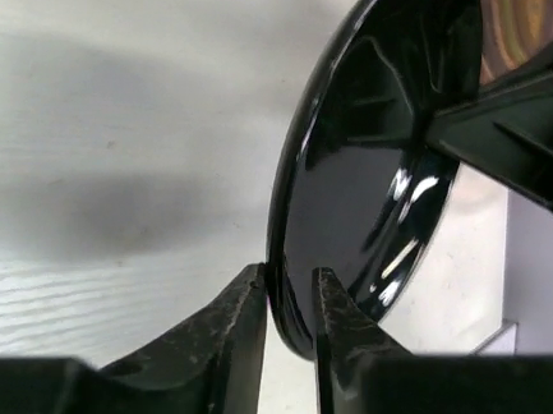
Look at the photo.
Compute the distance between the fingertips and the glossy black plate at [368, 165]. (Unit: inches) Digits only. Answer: 3.1
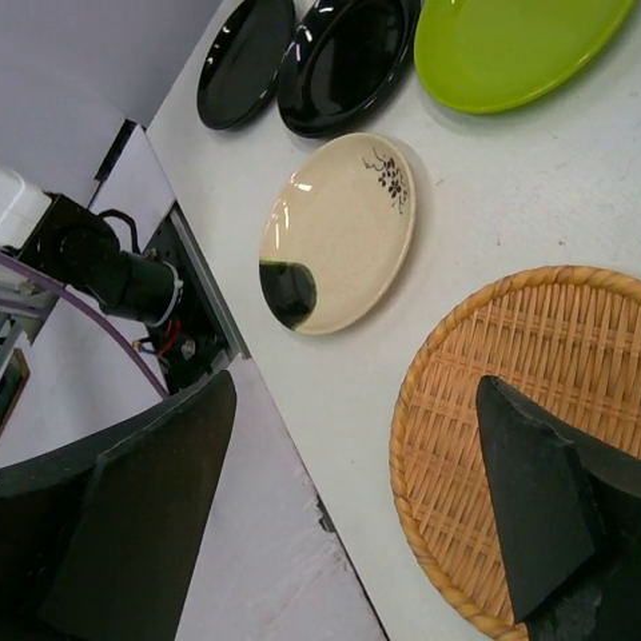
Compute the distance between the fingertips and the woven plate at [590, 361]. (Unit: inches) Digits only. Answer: 5.7
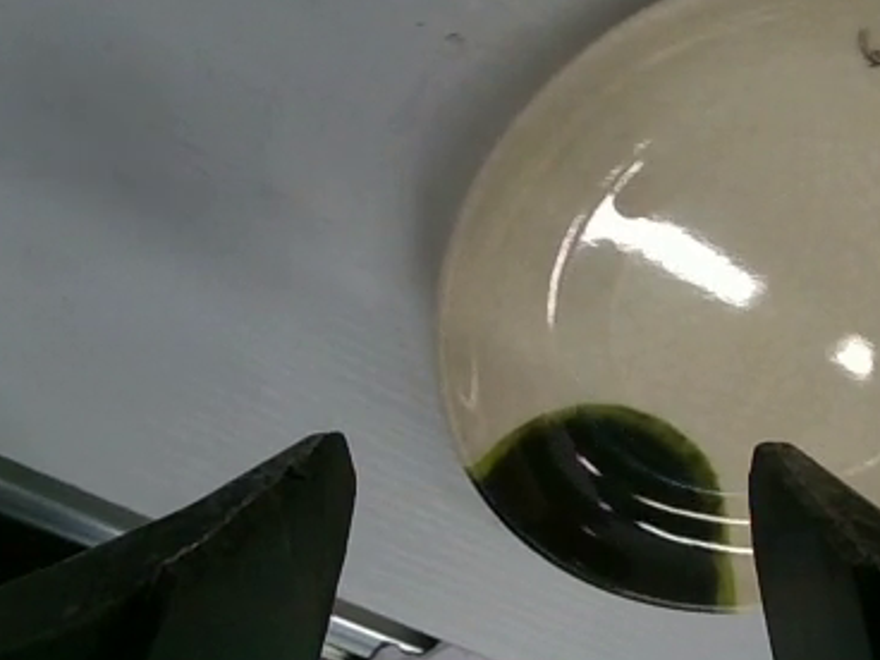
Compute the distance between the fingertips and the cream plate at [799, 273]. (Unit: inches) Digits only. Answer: 3.2
